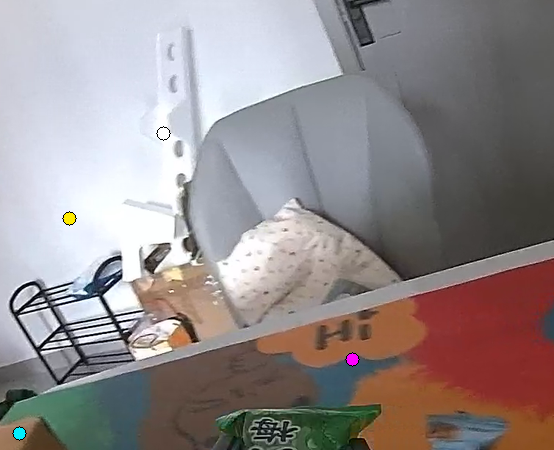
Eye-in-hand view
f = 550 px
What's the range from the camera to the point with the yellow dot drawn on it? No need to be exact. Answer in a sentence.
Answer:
As far as I can tell, the point with the yellow dot drawn on it is 226 cm from the camera.
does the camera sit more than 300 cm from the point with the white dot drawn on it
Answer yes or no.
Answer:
No
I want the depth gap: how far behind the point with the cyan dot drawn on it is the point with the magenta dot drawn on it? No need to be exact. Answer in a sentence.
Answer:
The point with the magenta dot drawn on it sits deeper in the scene than the point with the cyan dot drawn on it, by 11 cm.
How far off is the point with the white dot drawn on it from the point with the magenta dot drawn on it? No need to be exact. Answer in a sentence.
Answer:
Taking depth into account, the point with the magenta dot drawn on it and the point with the white dot drawn on it are 161 cm apart.
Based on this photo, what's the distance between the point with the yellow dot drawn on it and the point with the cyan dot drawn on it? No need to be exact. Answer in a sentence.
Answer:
Measured point to point, the point with the yellow dot drawn on it and the point with the cyan dot drawn on it are 207 cm apart.
